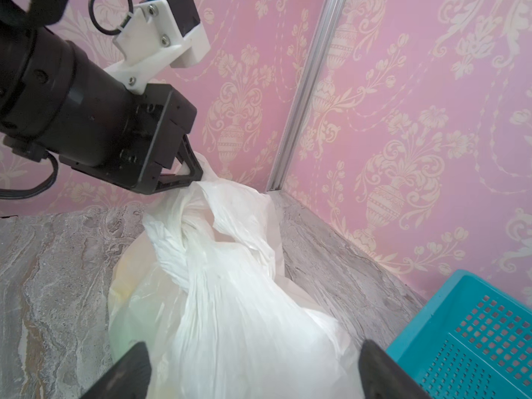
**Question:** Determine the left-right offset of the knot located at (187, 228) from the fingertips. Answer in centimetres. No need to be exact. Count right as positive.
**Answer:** -5

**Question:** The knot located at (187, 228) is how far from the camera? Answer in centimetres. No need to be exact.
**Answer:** 19

